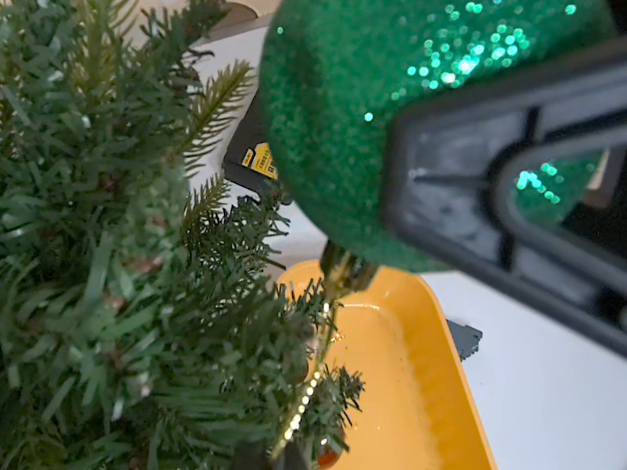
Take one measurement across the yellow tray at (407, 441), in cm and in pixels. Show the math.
True span ≈ 12.8 cm
Edges: (329, 467), (478, 419)
Apparent span = √((478 − 329)² + (467 − 419)²) = 157 px
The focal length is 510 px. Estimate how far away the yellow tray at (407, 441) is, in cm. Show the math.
Depth = focal length × true span / apparent span = 510 × 12.8 / 157 = 41.6 cm
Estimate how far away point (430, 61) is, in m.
0.07
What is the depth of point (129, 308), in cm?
9.6
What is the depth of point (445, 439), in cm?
44.1
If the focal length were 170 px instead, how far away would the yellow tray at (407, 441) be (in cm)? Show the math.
Depth = focal length × true span / apparent span = 170 × 12.8 / 157 = 13.9 cm
